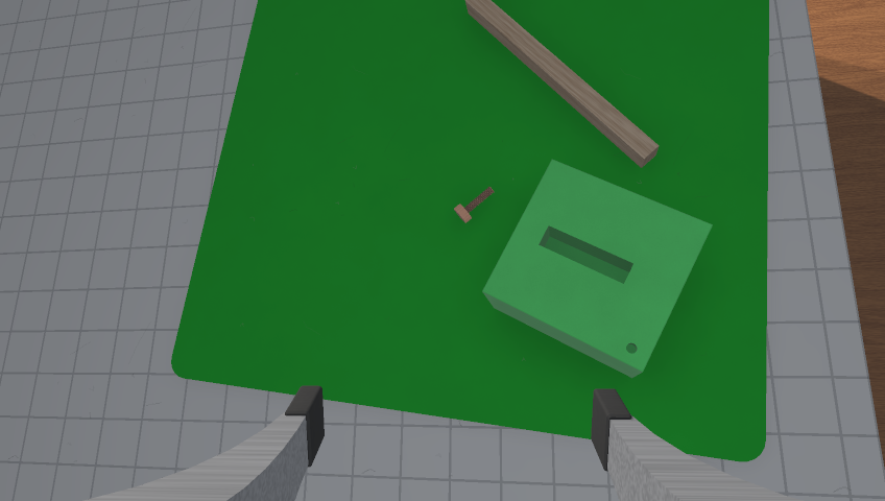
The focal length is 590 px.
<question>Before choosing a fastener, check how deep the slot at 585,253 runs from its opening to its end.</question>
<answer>25 mm</answer>
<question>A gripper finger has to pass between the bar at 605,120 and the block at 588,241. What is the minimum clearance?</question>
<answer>43 mm</answer>
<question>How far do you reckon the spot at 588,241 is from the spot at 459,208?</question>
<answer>112 mm</answer>
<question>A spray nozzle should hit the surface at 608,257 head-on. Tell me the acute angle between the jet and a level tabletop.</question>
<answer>2 degrees</answer>
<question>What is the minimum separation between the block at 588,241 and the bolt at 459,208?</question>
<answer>40 mm</answer>
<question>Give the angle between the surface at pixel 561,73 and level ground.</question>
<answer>0 degrees</answer>
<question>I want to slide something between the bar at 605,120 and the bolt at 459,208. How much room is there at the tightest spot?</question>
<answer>92 mm</answer>
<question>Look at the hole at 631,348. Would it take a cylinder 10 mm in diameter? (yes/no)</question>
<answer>no</answer>
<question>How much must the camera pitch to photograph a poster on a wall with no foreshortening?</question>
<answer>71 degrees</answer>
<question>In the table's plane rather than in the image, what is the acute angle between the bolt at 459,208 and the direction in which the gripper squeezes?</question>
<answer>39 degrees</answer>
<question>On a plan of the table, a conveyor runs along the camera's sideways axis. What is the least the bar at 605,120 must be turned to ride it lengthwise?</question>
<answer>50 degrees</answer>
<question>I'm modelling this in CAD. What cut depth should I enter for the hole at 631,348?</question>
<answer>7 mm</answer>
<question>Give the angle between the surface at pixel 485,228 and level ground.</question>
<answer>0 degrees</answer>
